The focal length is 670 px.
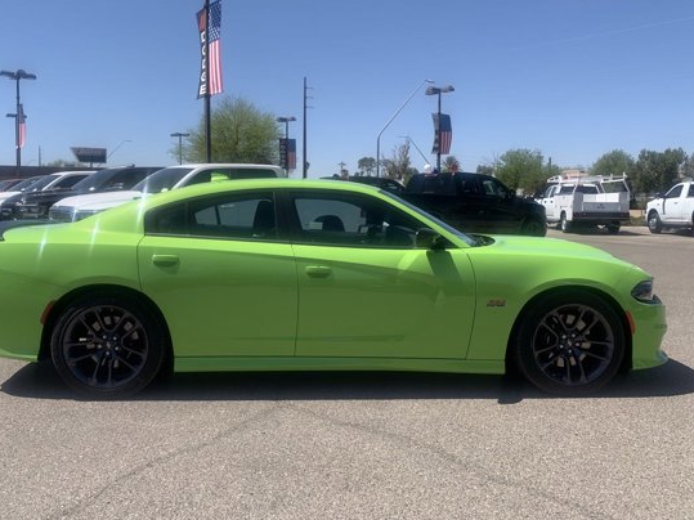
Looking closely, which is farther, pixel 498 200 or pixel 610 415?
pixel 498 200

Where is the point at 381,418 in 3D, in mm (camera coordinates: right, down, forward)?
(217, 1000, 4268)

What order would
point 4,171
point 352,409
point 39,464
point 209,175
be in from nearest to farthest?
point 39,464
point 352,409
point 209,175
point 4,171

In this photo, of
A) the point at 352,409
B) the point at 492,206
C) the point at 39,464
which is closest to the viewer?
the point at 39,464

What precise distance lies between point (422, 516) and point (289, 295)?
1824 millimetres

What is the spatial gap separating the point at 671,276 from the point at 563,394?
24.8ft

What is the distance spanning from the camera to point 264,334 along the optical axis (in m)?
4.54

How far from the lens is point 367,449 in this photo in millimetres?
3816

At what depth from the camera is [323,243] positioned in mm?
4676

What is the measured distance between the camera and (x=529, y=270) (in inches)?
183

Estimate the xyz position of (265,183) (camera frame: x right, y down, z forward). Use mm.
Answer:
(-588, -555, 4836)

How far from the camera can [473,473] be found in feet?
11.7

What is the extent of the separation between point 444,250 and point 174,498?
2.40 metres

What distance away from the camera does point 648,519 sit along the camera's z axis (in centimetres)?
313

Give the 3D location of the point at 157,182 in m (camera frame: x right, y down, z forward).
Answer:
(-3.22, -1.32, 11.30)

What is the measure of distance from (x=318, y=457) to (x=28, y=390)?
92.4 inches

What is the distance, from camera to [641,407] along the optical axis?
457 cm

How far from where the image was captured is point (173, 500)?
322 cm

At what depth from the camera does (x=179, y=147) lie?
45.5 m

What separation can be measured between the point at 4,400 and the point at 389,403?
8.60 ft

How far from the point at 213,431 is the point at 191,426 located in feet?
0.53

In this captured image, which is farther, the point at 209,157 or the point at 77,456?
the point at 209,157

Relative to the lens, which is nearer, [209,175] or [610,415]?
[610,415]
